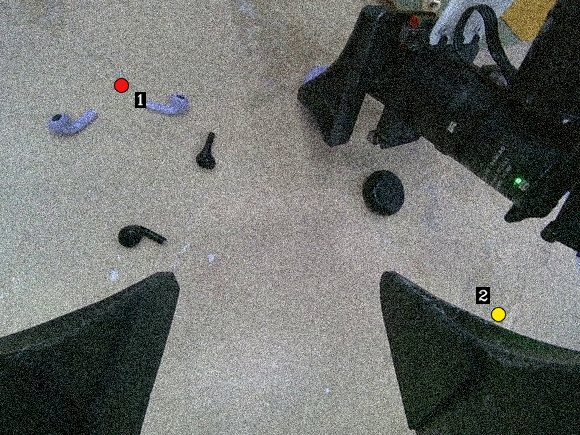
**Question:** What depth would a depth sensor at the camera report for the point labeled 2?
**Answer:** 46.8 centimeters

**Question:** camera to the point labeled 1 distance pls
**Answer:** 26.7 centimeters

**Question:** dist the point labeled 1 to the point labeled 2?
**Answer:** 50.7 centimeters

